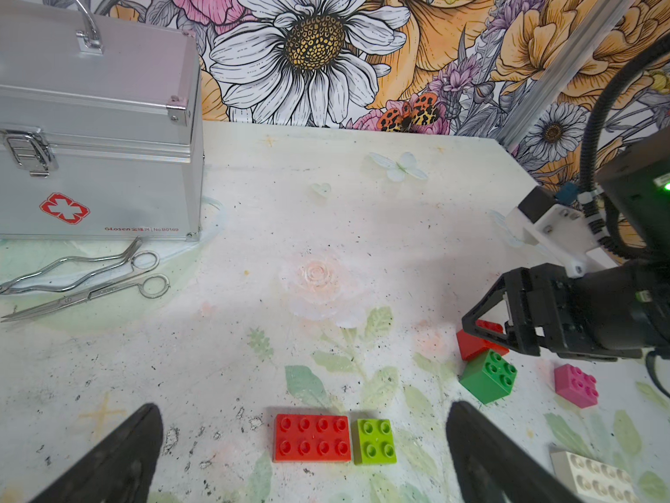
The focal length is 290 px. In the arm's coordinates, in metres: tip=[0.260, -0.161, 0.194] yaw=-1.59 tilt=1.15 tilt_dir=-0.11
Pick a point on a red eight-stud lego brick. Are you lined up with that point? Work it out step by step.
Red eight-stud lego brick: at (312, 438)
Spot straight below the gripper: (262, 470)
Gap right in the image: about 0.038 m
Gap up in the image: about 0.020 m
Image right, in the arm's axes = (cos(yaw), sin(yaw)) = (cos(-1.59), sin(-1.59)) = (-0.019, -1.000)
Image up, in the arm's axes = (-sin(yaw), cos(yaw)) = (1.000, -0.019)
Move = gap right * image right + gap up * image up = 0.038 * (-0.019, -1.000) + 0.020 * (1.000, -0.019) = (0.019, -0.038) m
Target = tip + move = (0.260, -0.161) + (0.019, -0.038) = (0.279, -0.199) m
Distance to move = sqrt(0.019^2 + (-0.038)^2) = 0.042 m
Lined up (within 0.02 m)? 0.042 >= 0.02, so no
